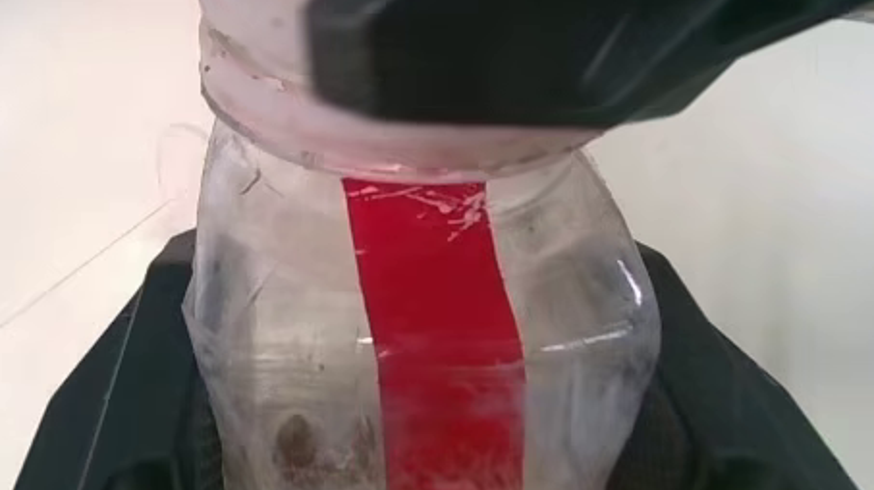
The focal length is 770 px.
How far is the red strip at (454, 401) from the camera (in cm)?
6.0
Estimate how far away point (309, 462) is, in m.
0.06
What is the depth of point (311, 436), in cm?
6.2
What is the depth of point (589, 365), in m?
0.06
